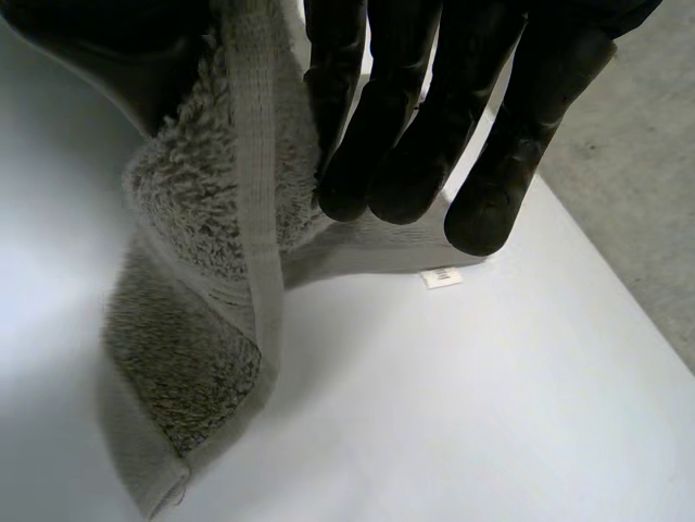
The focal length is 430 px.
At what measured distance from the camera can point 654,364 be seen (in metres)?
0.528

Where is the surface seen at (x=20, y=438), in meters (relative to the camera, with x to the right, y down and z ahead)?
(-0.127, 0.071, 0.166)

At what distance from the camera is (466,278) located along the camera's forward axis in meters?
0.386

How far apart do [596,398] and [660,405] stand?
5.64 inches

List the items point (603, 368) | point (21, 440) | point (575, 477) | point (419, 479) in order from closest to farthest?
point (21, 440) < point (419, 479) < point (575, 477) < point (603, 368)

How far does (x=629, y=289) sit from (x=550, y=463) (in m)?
0.392

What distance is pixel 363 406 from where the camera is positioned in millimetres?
254

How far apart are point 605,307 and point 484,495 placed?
0.369m

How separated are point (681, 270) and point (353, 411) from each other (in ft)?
1.784

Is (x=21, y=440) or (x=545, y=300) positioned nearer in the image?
(x=21, y=440)

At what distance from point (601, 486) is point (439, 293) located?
20.3 centimetres

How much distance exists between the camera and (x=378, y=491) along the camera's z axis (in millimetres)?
230

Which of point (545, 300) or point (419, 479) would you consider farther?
point (545, 300)

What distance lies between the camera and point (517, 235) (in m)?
0.497

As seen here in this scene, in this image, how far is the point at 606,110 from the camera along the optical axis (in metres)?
0.568

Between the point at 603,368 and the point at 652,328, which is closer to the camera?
the point at 603,368

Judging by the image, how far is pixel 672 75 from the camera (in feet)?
1.694

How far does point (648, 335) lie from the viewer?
56.5cm

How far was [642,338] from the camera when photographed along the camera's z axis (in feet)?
1.804

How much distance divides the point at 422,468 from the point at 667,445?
355mm

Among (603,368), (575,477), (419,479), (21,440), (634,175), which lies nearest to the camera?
(21,440)

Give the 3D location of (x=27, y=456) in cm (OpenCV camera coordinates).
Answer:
(-12.3, 7.7, 16.5)

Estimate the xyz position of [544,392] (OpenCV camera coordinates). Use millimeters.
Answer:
(173, 116, 366)
